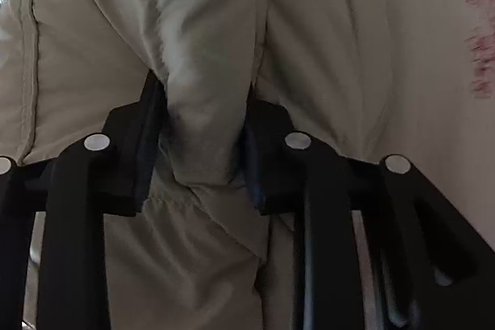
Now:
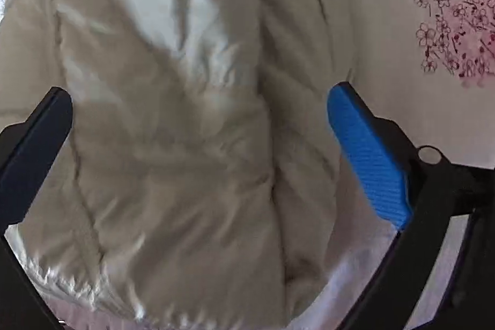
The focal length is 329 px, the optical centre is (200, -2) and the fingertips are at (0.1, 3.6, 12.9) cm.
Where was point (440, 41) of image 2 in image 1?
out of view
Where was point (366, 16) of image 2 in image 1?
[407, 17]
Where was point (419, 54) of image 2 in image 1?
[471, 71]
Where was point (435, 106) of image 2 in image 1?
[485, 141]
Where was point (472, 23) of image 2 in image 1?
out of view
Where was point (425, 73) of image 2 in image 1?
[477, 98]
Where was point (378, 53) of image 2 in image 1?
[420, 68]
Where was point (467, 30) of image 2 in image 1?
out of view
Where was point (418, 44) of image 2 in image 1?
[470, 57]
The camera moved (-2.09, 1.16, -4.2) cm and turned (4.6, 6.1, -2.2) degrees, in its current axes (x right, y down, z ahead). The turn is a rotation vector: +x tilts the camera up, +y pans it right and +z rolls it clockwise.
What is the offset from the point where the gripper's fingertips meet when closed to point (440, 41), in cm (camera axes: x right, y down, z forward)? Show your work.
In image 1: out of view, so can't triangulate
Estimated depth ≈ 14.3 cm
Right of the camera ≈ 13.0 cm
Down from the camera ≈ 2.3 cm
Offset = (right, down, depth) − fingertips = (13.0, 2.3, 14.3) − (0.1, 3.6, 12.9) = (12.9, -1.3, 1.4) cm
Between the fingers? no
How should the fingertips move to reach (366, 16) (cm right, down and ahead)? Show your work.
In image 1: (407, 17)
Lens distortion: large, but it has little effect on this depth
Corrected for the turn = (407, 17) rotated by (-4.6, -6.1, 2.2) degrees = (361, 49)
Parallax in y = 49 − 16 = 33 px
Pixels from centre = 49 − (-2) = 51 px
Depth = (focal length × move down − pixels from centre × move ahead) ÷ parallax = (329 × 1.16 − 51 × (-4.2)) ÷ 33 = (381.64 − (-214.2)) ÷ 33 = 595.84 ÷ 33 = 18.1 cm
Right of the camera ≈ 10.0 cm
Down from the camera ≈ 1.1 cm
Offset = (right, down, depth) − fingertips = (10.0, 1.1, 18.1) − (0.1, 3.6, 12.9) = (9.9, -2.5, 5.2) cm
Between the fingers? no
